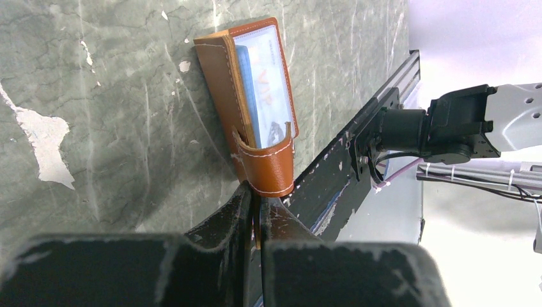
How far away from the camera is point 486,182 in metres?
0.62

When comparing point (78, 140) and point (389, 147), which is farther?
point (389, 147)

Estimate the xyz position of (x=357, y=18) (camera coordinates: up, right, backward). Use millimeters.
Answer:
(173, 111, -347)

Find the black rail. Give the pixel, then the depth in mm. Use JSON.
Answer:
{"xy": [346, 173], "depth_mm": 361}

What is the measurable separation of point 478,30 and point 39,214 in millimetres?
694

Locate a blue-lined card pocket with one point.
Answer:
(255, 96)

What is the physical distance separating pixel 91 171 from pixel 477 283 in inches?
48.05

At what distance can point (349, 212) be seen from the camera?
377mm

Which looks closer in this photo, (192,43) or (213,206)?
(192,43)

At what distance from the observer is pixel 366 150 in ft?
1.26

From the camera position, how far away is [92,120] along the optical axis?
131 millimetres

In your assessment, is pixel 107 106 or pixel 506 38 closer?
pixel 107 106

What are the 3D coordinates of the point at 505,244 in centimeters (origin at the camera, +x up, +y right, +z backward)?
(-28.4, 75.1, -87.2)

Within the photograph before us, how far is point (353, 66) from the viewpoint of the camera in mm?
349

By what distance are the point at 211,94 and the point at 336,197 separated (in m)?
0.22

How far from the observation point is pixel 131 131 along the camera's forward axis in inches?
5.76

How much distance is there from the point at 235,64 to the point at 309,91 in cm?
14.1

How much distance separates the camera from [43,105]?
0.383 ft

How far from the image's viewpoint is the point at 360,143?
1.208 ft
